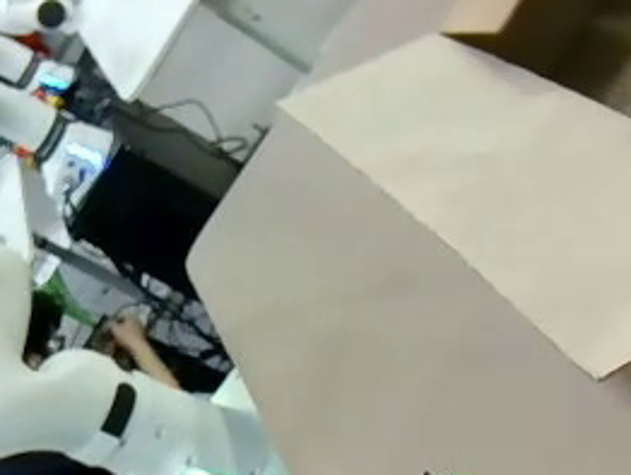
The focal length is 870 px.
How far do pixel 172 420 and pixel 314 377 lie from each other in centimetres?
19.8

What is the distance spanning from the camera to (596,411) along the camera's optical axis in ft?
1.524

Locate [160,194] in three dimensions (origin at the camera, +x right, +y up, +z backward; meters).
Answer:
(-0.346, 0.099, -1.944)

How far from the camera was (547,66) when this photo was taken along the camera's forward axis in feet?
1.931

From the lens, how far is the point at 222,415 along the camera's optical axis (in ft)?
2.813

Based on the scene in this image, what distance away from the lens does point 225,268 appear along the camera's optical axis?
884 millimetres

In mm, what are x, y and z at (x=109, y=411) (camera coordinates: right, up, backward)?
(-187, -159, -773)

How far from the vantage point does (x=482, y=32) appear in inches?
21.31

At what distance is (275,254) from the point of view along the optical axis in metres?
0.820

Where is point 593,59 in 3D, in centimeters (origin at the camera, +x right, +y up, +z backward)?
(19.4, 12.3, -58.0)

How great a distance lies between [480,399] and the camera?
53.5 cm

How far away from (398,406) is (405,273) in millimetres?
111

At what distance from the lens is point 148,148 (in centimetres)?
195.9

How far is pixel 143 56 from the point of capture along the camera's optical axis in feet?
6.217
